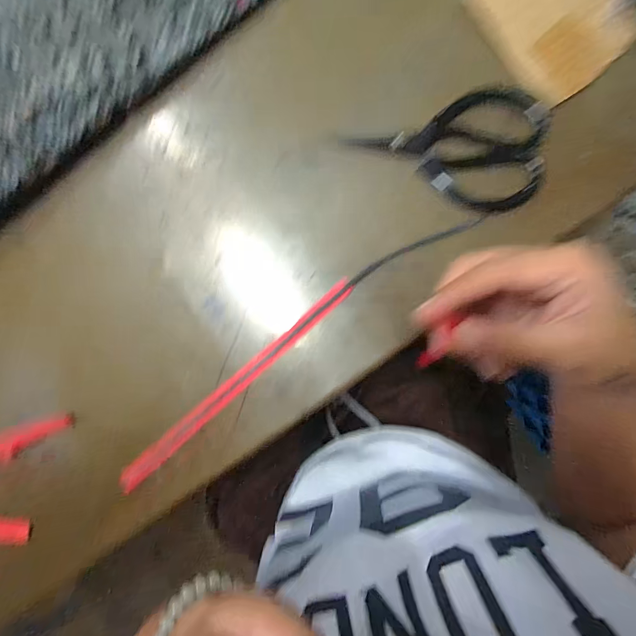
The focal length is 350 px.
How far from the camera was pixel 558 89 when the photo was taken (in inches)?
12.13

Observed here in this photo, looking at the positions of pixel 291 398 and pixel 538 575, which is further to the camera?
pixel 291 398

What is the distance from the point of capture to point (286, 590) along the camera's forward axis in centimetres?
23.5

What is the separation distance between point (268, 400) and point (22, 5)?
375mm

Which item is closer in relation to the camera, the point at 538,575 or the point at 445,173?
the point at 538,575

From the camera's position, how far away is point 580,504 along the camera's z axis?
0.267m

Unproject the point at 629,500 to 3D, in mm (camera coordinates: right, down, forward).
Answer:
(219, 129, 247)

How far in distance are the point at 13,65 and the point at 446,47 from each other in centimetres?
36.4

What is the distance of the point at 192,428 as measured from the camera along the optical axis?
0.320 metres

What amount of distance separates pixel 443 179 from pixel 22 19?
1.190ft

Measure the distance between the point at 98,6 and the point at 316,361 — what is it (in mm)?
342

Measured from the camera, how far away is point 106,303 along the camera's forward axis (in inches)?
17.17

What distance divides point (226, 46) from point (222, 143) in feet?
0.273

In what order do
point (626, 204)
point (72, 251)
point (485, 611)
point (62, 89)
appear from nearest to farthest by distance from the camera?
1. point (485, 611)
2. point (62, 89)
3. point (72, 251)
4. point (626, 204)

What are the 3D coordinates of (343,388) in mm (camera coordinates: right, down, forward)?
(24, 65, 323)

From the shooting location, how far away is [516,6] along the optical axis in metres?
0.306

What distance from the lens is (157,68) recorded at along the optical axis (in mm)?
303

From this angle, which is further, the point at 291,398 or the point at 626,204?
the point at 626,204

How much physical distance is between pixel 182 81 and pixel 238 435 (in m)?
0.323

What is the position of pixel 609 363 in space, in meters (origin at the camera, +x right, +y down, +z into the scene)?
(0.137, 0.021, 0.165)

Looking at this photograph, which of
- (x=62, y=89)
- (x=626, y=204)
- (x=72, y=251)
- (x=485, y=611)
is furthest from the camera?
(x=626, y=204)

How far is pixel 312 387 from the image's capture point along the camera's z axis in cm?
31.9

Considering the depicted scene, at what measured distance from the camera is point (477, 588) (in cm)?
19.6
